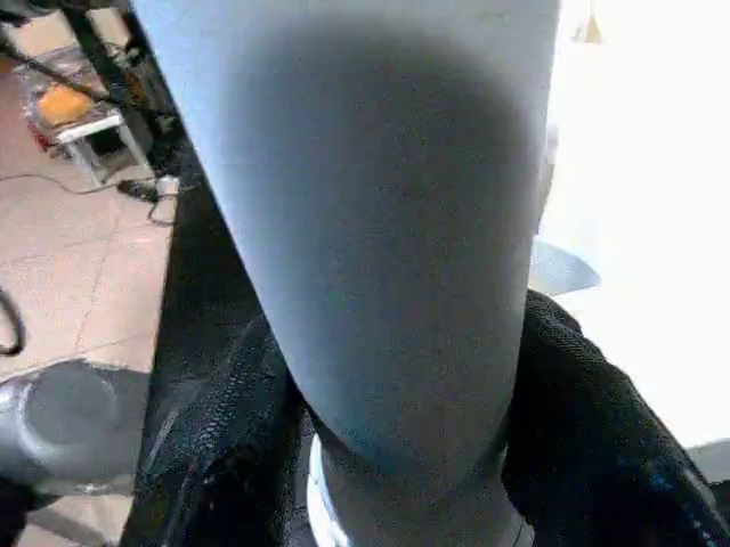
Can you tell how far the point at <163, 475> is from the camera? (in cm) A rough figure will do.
6 cm

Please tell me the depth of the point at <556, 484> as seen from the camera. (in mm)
73 mm

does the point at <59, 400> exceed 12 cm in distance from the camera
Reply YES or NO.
YES

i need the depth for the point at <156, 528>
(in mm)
55 mm

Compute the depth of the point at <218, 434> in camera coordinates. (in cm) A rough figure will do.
6 cm

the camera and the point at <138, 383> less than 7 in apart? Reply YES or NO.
NO

